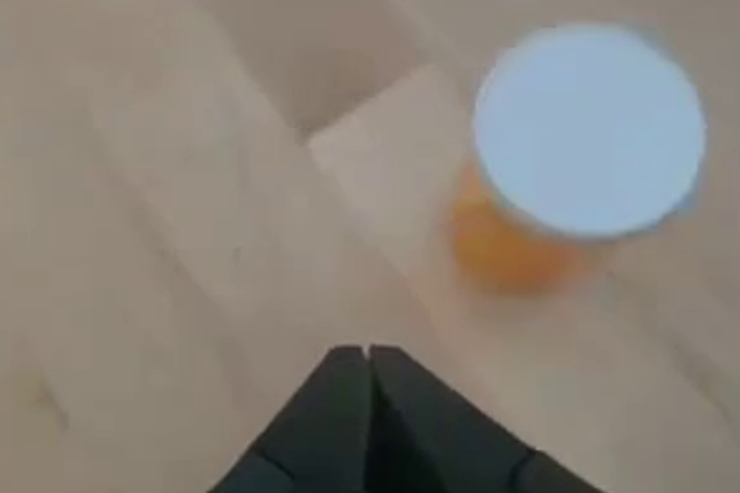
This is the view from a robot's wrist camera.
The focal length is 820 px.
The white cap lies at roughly 16.1 centimeters from the camera.
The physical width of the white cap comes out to 4.5 centimeters.
